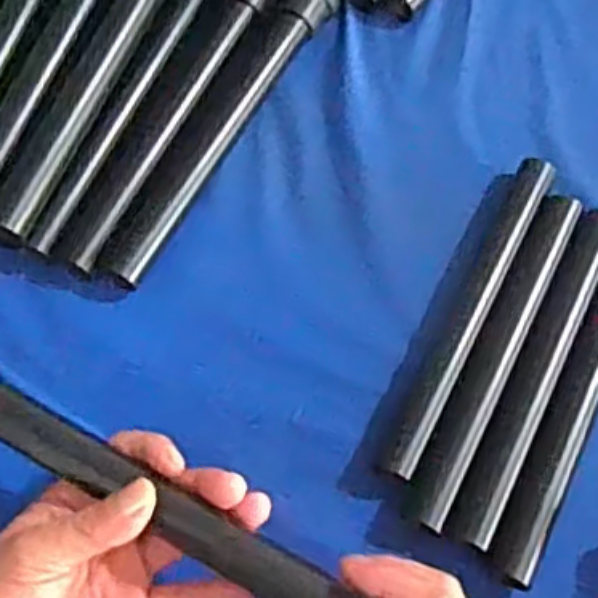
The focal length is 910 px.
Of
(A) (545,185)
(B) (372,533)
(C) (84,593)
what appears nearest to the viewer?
(C) (84,593)

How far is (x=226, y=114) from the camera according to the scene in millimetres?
573

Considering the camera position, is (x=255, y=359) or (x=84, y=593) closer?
(x=84, y=593)

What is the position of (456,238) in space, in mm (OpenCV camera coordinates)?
(98, -38, 560)

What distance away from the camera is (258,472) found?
0.504 meters

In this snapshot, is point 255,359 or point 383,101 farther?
point 383,101

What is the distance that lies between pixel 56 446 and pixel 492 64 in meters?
0.377

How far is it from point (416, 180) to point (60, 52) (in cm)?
23.2

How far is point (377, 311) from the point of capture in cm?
54.1

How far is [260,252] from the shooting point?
1.792 ft

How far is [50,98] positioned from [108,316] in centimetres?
13.5

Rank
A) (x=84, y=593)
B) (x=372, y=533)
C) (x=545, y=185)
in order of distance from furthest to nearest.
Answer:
(x=545, y=185), (x=372, y=533), (x=84, y=593)

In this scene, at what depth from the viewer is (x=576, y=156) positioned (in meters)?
0.591

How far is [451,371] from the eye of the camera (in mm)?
510

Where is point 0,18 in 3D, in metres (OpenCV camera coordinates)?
(-0.182, -0.171, 0.557)

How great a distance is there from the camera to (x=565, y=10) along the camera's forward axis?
631 mm

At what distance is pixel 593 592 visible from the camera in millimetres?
485

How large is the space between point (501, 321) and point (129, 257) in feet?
0.719

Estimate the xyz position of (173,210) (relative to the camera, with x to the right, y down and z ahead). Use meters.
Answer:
(-0.075, -0.053, 0.548)

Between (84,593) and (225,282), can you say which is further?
(225,282)

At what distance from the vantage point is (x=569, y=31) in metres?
0.625

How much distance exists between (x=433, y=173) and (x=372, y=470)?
0.193 m

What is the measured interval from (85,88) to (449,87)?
9.28 inches
